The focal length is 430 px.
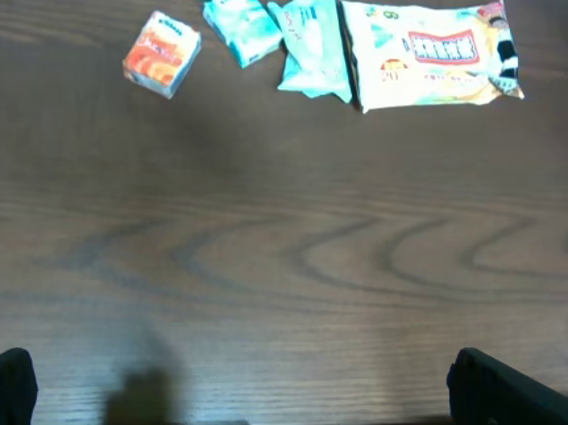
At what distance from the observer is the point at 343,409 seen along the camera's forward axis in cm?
40.8

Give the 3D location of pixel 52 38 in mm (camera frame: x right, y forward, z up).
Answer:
(-232, 408, 175)

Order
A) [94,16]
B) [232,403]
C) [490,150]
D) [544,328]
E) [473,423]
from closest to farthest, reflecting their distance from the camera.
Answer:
[473,423]
[232,403]
[94,16]
[544,328]
[490,150]

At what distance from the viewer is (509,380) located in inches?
3.07

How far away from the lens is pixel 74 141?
15.41 inches

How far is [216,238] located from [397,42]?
0.928ft

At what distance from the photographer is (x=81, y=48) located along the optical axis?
0.414m

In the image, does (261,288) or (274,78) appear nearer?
(261,288)

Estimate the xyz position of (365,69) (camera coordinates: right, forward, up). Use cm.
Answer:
(8.3, 46.0, 14.9)

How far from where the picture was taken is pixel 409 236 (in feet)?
1.539

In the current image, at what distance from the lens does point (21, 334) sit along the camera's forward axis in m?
0.342

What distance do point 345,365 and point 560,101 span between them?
43.0 centimetres

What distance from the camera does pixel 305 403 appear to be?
1.308 ft

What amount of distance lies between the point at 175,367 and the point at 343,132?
29.6 cm

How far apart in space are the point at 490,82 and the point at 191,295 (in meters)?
0.403

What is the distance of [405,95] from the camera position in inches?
18.63

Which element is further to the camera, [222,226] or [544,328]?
[544,328]

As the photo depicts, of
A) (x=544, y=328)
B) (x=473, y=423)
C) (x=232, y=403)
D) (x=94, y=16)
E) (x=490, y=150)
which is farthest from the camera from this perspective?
(x=490, y=150)

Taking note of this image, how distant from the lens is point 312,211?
1.459 ft

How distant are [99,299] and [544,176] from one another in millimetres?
514

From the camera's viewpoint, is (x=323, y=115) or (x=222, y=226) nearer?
(x=222, y=226)

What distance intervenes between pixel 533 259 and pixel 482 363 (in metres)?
0.484

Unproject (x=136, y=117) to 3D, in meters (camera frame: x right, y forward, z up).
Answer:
(-0.147, 0.414, 0.094)
